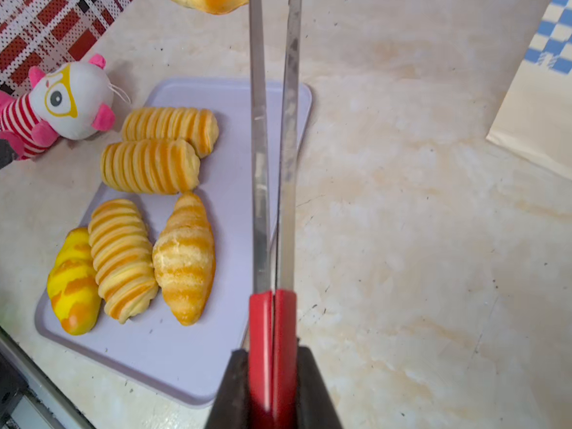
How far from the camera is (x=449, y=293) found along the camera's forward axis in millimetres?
315

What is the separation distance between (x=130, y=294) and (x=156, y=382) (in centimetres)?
8.6

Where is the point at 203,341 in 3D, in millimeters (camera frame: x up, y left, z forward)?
(-121, 85, 342)

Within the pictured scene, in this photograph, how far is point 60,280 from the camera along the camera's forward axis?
36.3 centimetres

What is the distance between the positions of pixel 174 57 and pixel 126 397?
1.574ft

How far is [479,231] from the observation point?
329 millimetres

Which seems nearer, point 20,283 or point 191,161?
point 191,161

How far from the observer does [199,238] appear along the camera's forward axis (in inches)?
13.74

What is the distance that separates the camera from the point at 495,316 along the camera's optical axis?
0.984ft

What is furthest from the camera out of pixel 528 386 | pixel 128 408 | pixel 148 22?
pixel 148 22

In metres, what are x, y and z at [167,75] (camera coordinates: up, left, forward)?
(0.220, 0.200, 0.527)

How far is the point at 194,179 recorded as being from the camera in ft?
1.289

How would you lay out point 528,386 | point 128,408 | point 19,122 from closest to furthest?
point 528,386 → point 128,408 → point 19,122

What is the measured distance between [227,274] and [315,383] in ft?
0.987

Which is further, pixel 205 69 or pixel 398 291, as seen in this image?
pixel 205 69

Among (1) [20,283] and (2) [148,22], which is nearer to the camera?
(1) [20,283]

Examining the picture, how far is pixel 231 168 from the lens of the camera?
42.1cm

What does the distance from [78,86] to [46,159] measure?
0.467 feet

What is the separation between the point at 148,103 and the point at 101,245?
0.238m

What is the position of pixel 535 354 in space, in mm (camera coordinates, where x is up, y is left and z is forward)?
(-106, -203, 284)

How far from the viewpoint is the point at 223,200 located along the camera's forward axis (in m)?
0.404

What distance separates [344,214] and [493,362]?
17.5 centimetres

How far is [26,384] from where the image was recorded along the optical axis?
0.364 meters
